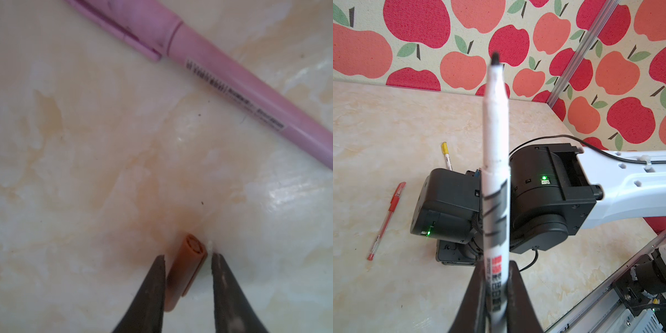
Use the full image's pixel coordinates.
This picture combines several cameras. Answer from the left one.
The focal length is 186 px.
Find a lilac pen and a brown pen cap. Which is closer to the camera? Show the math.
Lilac pen: at (250, 95), depth: about 6.7 cm
Brown pen cap: at (186, 271), depth: about 9.1 cm
Depths: 6.7 < 9.1
Closer: lilac pen
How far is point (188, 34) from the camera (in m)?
0.066
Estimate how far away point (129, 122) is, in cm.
8.5
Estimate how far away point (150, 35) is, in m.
0.066
